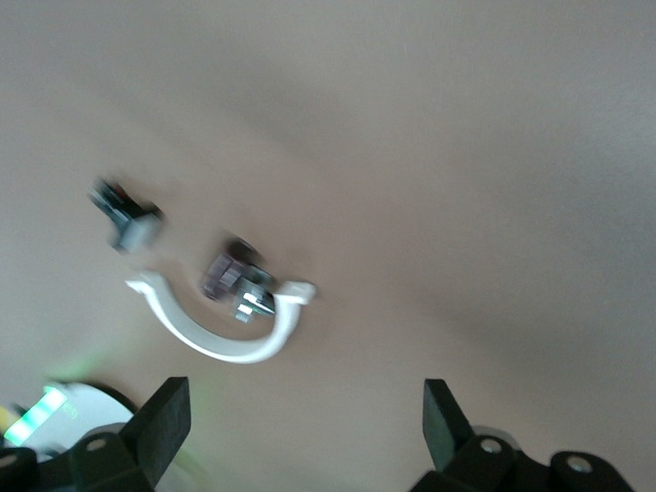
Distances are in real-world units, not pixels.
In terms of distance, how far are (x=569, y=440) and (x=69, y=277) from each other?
1.849 feet

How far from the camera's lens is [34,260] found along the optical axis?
47.5 centimetres

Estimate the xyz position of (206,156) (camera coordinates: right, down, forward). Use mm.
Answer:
(-108, -81, 343)

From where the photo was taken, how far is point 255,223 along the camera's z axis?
1.180 feet

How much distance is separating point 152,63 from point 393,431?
421 mm

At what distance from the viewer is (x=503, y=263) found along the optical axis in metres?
0.309

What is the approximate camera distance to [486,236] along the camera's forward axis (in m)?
0.304

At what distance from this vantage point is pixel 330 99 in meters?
0.292

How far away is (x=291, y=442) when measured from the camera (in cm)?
48.9

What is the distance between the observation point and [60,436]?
1.696 ft

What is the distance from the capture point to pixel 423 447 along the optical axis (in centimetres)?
42.6

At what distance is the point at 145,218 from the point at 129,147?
6.7 centimetres

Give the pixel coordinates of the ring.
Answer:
(220, 343)

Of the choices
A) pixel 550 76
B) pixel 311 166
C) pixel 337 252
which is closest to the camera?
pixel 550 76

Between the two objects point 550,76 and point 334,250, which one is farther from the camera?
point 334,250

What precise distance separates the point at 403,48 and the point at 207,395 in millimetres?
442

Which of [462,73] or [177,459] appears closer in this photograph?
[462,73]

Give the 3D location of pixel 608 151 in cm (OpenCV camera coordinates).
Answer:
(18.0, -6.4, 25.5)
